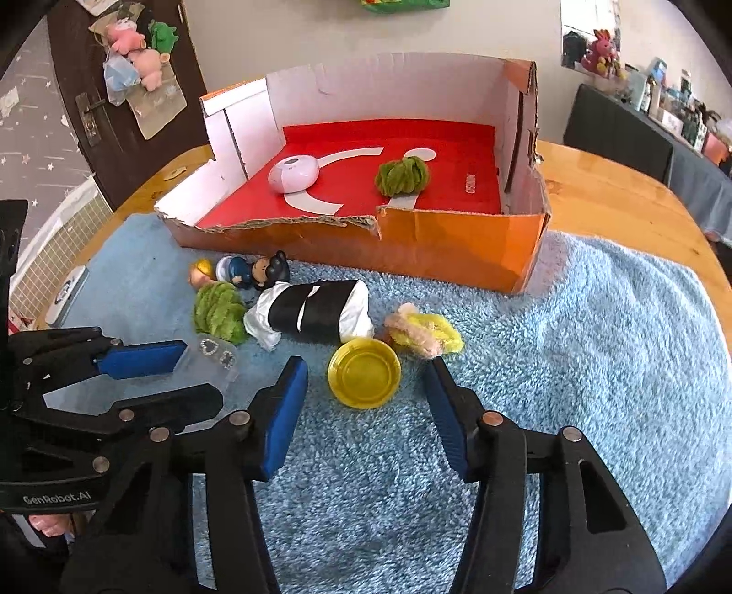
the yellow round lid at (x=365, y=373) distance from viewpoint:
0.116 metres
closer to viewer the blue fleecy towel at (x=572, y=389) vs the spot at (x=411, y=77):
the blue fleecy towel at (x=572, y=389)
farther-by the spot at (x=569, y=181) vs the spot at (x=213, y=505):
0.181 metres
the spot at (x=382, y=498) camera distance:
0.090 metres
